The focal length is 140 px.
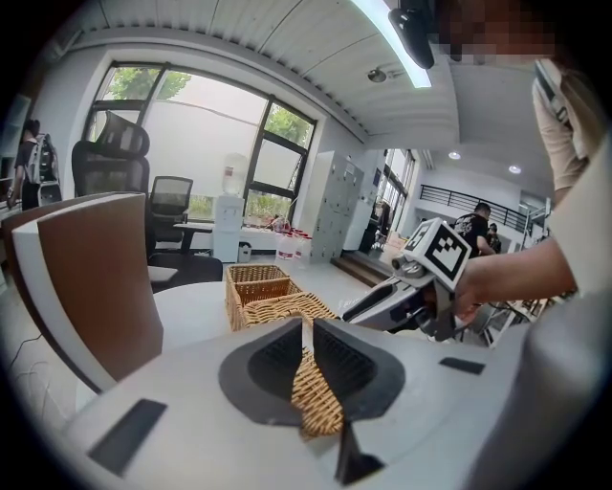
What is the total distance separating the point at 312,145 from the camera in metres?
2.35

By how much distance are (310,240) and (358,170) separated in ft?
5.13

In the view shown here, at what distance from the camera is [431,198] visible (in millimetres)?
5412

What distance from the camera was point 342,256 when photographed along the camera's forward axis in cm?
294.0

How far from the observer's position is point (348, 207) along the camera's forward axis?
100.71 inches

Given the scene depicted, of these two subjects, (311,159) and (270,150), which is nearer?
(270,150)

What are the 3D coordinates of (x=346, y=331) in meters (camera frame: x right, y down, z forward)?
(0.025, 0.056, 0.084)

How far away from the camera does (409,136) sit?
77.94 inches

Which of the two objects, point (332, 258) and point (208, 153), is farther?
point (332, 258)

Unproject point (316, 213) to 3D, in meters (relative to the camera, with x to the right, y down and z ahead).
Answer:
(0.146, -0.504, 2.225)

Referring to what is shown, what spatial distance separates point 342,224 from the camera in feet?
8.65

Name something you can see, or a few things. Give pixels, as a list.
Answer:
- box (272, 300)

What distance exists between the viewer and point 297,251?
6.996ft

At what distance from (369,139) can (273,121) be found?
2140mm

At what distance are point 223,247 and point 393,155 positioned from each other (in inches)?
220.42

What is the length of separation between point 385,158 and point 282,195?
129.08 inches

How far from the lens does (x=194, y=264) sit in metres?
0.70

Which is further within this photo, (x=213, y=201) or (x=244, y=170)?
(x=213, y=201)
